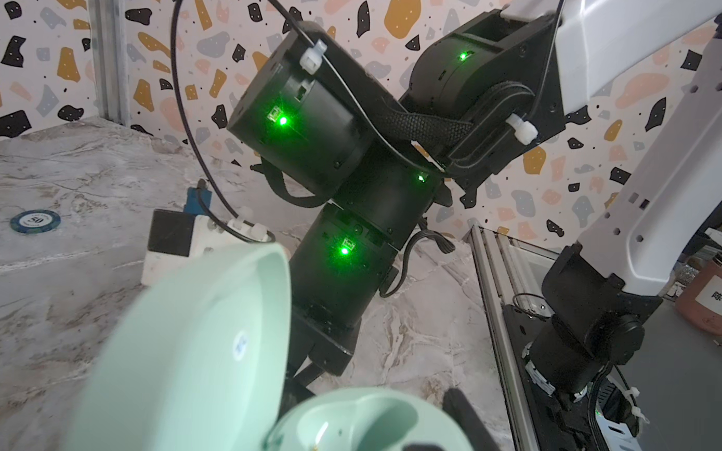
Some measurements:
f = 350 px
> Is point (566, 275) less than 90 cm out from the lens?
Yes
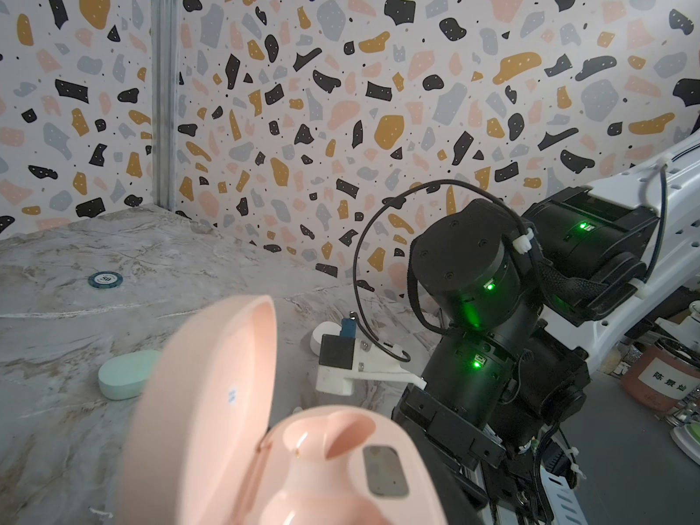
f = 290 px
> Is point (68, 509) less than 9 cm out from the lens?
No
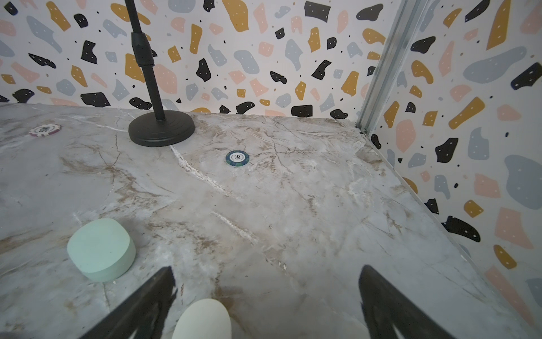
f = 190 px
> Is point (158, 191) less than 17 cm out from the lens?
No
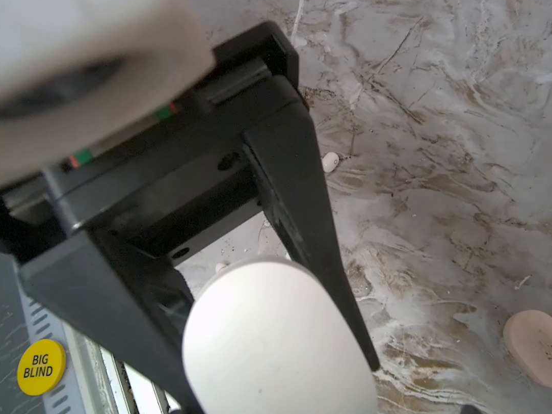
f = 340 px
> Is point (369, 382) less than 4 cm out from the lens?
No
